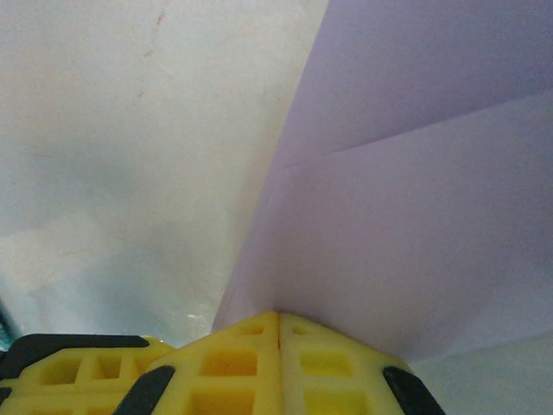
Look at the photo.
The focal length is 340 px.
Checking pixel (372,42) against pixel (110,81), the one with less depth is pixel (372,42).
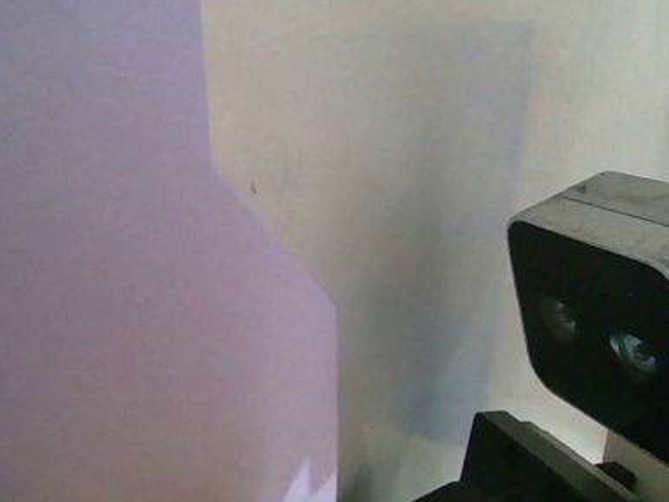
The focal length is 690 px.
Checking pixel (239,314) against pixel (354,434), the one with less depth is pixel (239,314).
